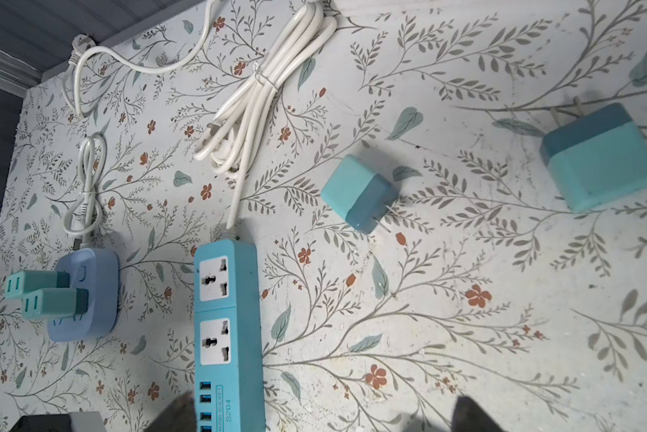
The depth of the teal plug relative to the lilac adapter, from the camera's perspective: closer.
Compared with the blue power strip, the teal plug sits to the right in the photo.
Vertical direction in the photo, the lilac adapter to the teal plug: up.
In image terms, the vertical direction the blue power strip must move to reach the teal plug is up.
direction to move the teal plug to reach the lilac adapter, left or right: left
